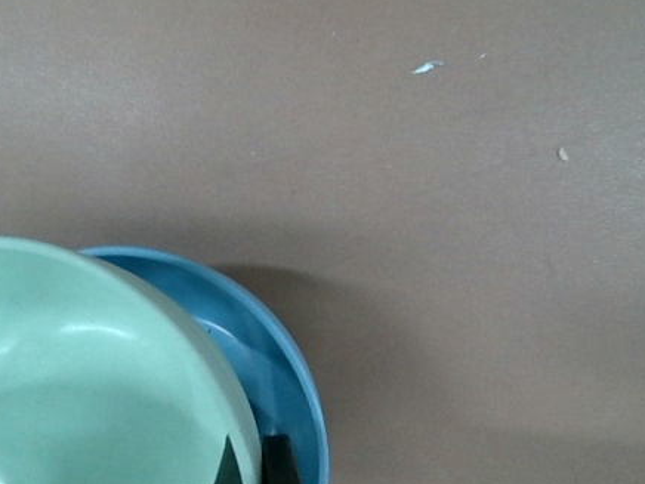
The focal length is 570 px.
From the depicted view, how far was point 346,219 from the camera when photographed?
0.712ft

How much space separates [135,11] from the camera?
0.736 ft

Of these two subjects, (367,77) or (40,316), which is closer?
(40,316)

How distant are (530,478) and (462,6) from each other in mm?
174

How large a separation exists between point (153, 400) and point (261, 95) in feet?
0.39

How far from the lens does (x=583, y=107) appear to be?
20.3cm

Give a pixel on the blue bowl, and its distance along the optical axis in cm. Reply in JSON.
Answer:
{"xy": [268, 360], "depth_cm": 19.0}

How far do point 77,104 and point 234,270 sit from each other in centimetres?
9.4

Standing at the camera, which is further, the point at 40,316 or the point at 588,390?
the point at 588,390

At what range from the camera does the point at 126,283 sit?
13.1cm

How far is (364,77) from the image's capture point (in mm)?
213

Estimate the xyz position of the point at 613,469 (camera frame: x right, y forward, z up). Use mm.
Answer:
(106, 208, -83)

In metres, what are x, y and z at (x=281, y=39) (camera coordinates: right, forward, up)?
(-0.015, 0.217, 0.076)

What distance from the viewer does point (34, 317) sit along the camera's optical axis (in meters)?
0.15

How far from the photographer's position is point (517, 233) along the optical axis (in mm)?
209

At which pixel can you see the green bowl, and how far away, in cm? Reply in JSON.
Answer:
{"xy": [17, 401], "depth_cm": 16.0}

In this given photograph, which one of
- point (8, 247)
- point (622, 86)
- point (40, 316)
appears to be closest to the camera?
point (8, 247)

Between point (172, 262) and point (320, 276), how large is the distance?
0.205ft

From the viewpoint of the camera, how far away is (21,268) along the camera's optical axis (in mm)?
140
